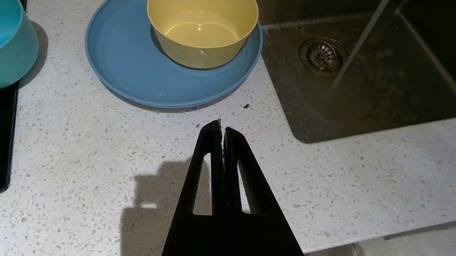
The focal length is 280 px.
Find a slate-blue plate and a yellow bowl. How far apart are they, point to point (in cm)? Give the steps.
Slate-blue plate: pixel (162, 84), depth ~ 31.0 cm
Yellow bowl: pixel (204, 16), depth ~ 34.9 cm
Difference in the image plane ~ 10.6 cm
Depth difference = 34.9 - 31.0 = 3.9 cm
Straight-line distance = sqrt(difference in the image plane**2 + depth difference**2) = sqrt(10.6**2 + 3.9**2) = 11.3 cm
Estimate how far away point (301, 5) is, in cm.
61.7
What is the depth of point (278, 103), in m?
0.313
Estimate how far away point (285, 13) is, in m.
0.625
